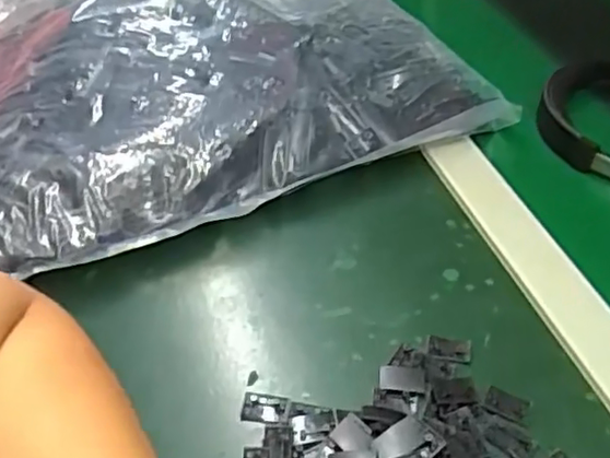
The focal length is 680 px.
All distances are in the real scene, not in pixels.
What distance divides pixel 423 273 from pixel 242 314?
12.1cm

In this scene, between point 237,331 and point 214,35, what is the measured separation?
209 millimetres

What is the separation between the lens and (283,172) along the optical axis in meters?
0.476

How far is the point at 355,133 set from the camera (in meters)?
0.495

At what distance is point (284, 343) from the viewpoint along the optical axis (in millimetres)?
414

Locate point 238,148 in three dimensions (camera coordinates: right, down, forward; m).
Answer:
(-0.045, -0.055, 0.463)

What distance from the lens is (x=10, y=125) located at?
45.5cm

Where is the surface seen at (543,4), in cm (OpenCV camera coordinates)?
(37.7, -35.4, 105.6)

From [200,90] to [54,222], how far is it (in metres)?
0.130

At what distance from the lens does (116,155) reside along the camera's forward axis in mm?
438

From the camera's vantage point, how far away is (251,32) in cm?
48.5

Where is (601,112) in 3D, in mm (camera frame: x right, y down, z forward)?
(270, -106, 610)

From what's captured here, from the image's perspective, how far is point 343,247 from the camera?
0.467 metres

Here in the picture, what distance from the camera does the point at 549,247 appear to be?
0.438m

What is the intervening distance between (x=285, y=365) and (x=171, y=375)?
6.8 centimetres

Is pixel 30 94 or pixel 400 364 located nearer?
pixel 400 364

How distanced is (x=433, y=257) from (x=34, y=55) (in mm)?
321

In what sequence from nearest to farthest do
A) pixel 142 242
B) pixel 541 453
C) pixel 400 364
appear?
pixel 541 453
pixel 400 364
pixel 142 242

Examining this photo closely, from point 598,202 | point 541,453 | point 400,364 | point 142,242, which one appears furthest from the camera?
point 598,202

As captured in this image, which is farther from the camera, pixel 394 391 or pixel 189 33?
pixel 189 33

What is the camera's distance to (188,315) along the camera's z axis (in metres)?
0.436

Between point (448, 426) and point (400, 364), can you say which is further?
point (400, 364)
